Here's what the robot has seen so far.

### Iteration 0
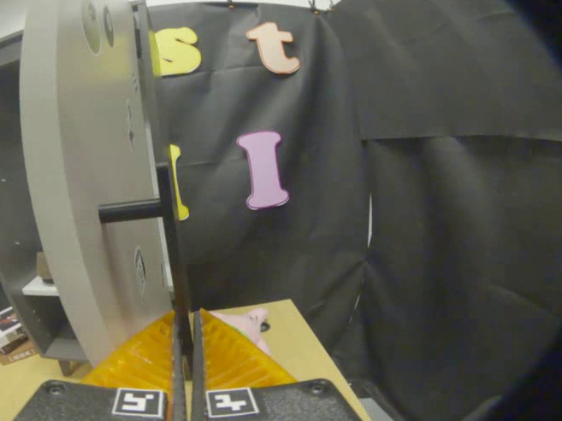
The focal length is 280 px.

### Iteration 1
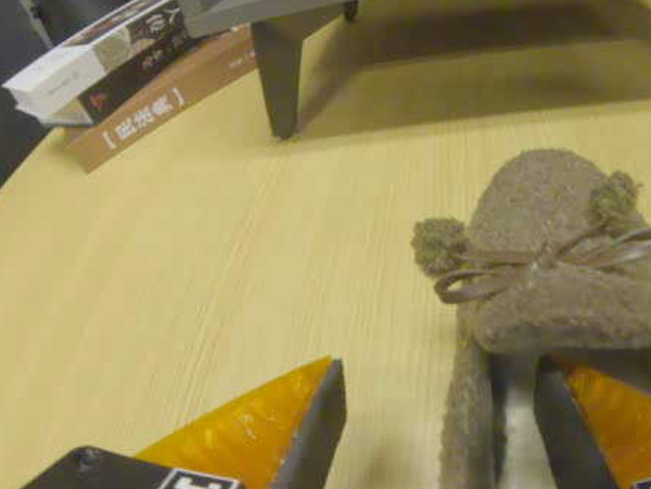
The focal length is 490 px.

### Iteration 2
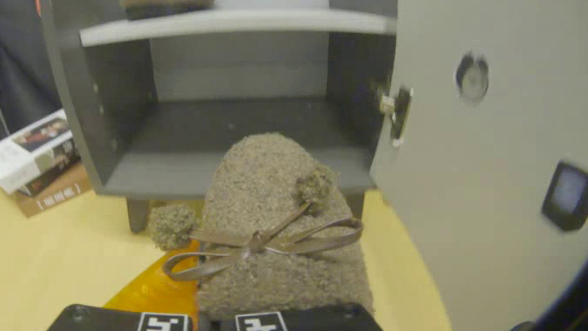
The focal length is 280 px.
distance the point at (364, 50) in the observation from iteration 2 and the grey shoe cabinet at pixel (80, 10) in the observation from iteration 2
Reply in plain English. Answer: Straight-line distance, the point at (364, 50) in the observation from iteration 2 to the grey shoe cabinet at pixel (80, 10) in the observation from iteration 2: 34.9 cm.
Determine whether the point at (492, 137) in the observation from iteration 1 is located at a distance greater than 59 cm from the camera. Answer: No.
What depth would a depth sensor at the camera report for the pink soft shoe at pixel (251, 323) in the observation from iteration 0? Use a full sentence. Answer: The pink soft shoe at pixel (251, 323) in the observation from iteration 0 appears at a camera distance of 70.0 cm.
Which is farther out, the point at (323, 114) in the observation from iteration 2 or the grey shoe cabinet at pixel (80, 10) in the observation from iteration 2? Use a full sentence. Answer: Depth comparison of the point at (323, 114) in the observation from iteration 2 and the grey shoe cabinet at pixel (80, 10) in the observation from iteration 2: the farther is the point at (323, 114) in the observation from iteration 2.
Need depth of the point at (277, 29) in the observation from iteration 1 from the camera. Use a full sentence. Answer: Seen from the camera, the point at (277, 29) in the observation from iteration 1 lies at a depth of 30.2 cm.
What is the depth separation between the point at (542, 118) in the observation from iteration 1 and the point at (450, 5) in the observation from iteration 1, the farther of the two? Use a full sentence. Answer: The depth gap between the point at (542, 118) in the observation from iteration 1 and the farther point at (450, 5) in the observation from iteration 1 is 18.5 cm.
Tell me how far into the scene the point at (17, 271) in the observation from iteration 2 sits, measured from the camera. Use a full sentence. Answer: The z-distance from the camera to the point at (17, 271) in the observation from iteration 2 is 24.5 cm.
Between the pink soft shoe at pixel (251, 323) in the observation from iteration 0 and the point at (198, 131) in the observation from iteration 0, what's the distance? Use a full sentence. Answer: The pink soft shoe at pixel (251, 323) in the observation from iteration 0 and the point at (198, 131) in the observation from iteration 0 are 71.5 cm apart.
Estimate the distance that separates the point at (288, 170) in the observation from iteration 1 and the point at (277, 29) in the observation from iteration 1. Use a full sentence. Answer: The segment joining the point at (288, 170) in the observation from iteration 1 and the point at (277, 29) in the observation from iteration 1 has a length of 11.3 cm.
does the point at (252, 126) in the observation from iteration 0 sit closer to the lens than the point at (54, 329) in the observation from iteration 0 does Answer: No.
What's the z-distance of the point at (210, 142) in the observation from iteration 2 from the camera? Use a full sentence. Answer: The scene depth at the point at (210, 142) in the observation from iteration 2 is 38.8 cm.
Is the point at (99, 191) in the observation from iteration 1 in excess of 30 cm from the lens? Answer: Yes.
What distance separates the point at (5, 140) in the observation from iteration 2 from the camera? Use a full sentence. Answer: The estimated depth of the point at (5, 140) in the observation from iteration 2 from the camera is 34.0 cm.
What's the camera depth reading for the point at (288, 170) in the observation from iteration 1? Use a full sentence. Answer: Measured from the camera, the point at (288, 170) in the observation from iteration 1 is 33.8 cm away.
